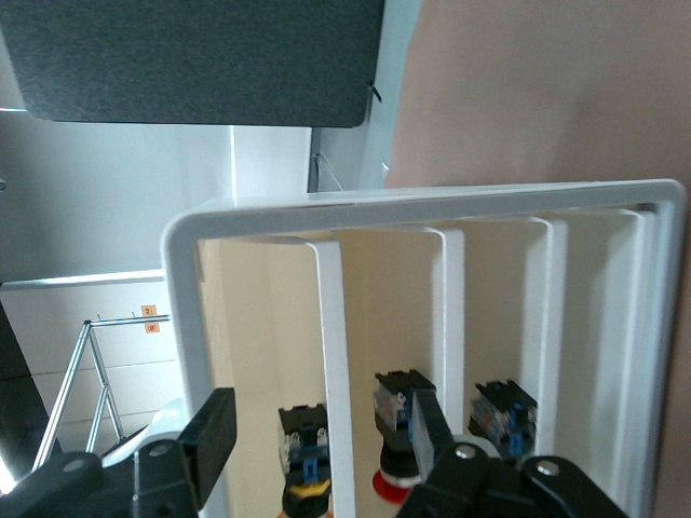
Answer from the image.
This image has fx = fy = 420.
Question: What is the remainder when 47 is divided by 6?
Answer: The remainder is 5.

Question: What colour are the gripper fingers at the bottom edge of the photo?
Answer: The gripper fingers are black.

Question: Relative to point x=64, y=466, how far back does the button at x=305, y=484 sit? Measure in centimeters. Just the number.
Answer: 14.1

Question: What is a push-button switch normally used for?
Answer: Controlling an electrical circuit

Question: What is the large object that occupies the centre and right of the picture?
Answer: It is a tray divided into compartments.

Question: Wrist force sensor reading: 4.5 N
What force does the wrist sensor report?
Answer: 4.5 N

